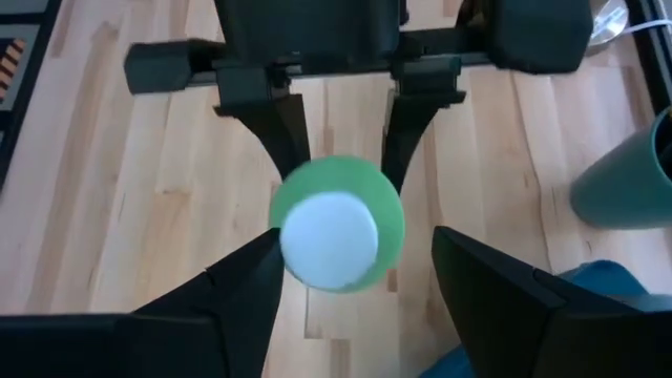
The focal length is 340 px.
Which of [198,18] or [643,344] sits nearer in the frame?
[643,344]

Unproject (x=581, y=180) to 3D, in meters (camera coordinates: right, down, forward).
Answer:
(0.233, -0.008, 0.320)

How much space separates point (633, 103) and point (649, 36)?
0.253 feet

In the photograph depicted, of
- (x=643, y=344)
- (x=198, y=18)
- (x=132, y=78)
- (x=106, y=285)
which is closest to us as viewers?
(x=643, y=344)

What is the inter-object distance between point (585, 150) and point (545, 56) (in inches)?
11.55

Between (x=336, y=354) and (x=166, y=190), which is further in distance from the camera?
(x=166, y=190)

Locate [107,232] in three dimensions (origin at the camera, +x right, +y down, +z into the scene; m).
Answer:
(-0.244, 0.048, 0.367)

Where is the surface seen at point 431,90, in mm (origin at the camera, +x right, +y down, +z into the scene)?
(40, -41, 143)

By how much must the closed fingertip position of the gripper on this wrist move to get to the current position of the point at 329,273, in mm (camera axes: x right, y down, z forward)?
(-12, 6, -12)

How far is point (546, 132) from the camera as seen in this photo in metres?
0.360

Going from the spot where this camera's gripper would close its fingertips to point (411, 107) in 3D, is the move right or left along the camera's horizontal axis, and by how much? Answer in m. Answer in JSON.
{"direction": "right", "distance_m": 0.021}

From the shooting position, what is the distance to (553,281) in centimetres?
7.0

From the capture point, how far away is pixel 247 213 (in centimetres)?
36.1

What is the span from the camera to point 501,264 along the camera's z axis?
0.079 meters

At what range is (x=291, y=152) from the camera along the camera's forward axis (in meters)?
0.165

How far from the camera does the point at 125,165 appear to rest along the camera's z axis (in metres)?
0.389

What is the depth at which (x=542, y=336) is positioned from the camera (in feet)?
0.202

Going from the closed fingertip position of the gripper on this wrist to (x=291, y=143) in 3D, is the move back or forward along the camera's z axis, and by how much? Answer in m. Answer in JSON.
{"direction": "forward", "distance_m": 0.053}

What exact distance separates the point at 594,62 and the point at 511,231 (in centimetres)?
22.2

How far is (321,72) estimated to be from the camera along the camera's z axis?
0.160m

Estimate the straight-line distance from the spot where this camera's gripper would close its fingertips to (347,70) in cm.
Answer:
8.6

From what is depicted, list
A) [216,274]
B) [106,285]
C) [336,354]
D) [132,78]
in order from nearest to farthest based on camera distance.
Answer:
[216,274], [132,78], [336,354], [106,285]

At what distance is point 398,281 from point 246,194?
180 millimetres

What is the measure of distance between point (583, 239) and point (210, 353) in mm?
375

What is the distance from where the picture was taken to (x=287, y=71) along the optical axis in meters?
0.160

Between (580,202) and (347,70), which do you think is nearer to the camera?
(347,70)

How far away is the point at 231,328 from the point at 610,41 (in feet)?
1.580
